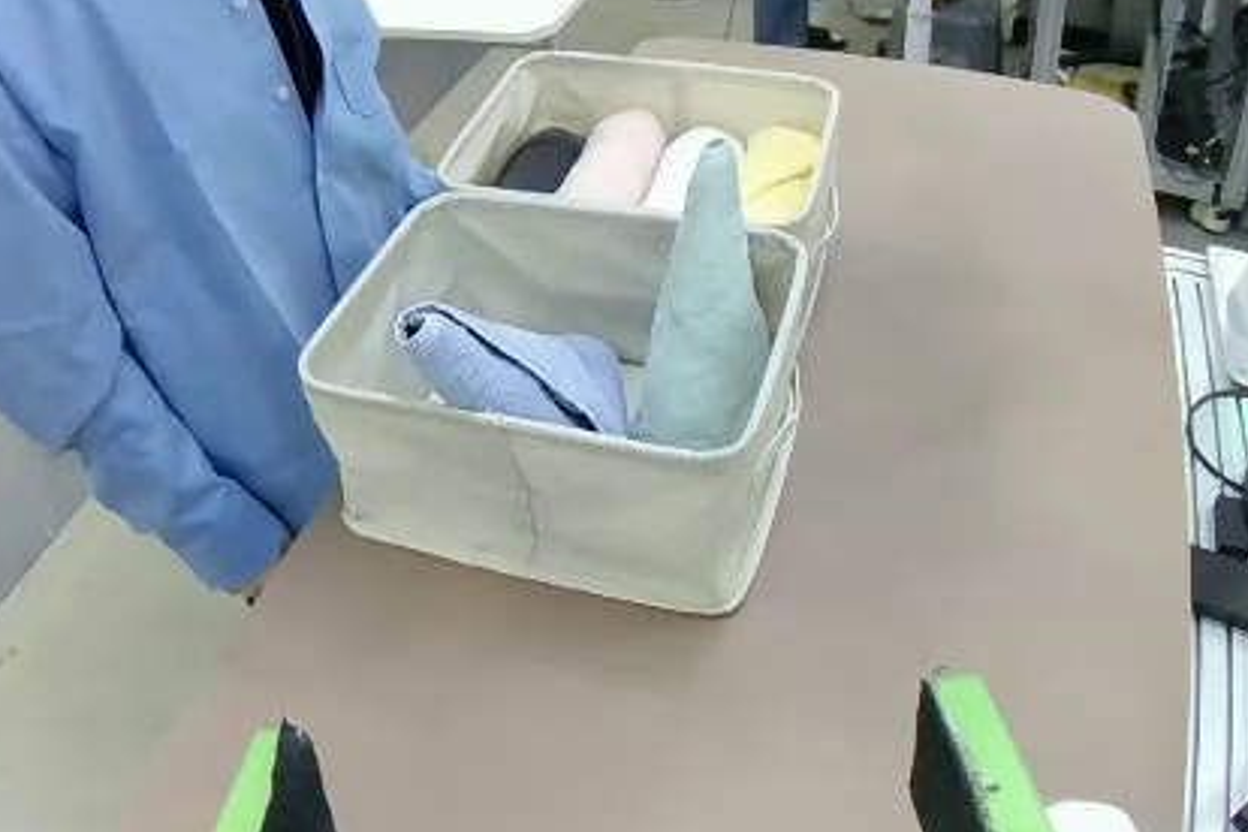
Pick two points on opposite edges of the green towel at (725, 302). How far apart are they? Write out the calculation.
Real size ≈ 6.2 cm
Edges: (665, 291), (759, 309)
Apparent size = sqrt((759 - 665)^2 + (309 - 291)^2) = 96 px
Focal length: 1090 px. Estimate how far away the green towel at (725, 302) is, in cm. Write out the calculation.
Depth = focal length * real size / apparent size = 1090 * 6.2 / 96 = 70.4 cm
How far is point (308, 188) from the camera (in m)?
0.747
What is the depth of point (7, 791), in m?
1.583
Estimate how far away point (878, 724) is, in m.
0.589
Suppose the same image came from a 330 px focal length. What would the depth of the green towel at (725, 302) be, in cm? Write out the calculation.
Depth = focal length * real size / apparent size = 330 * 6.2 / 96 = 21.3 cm
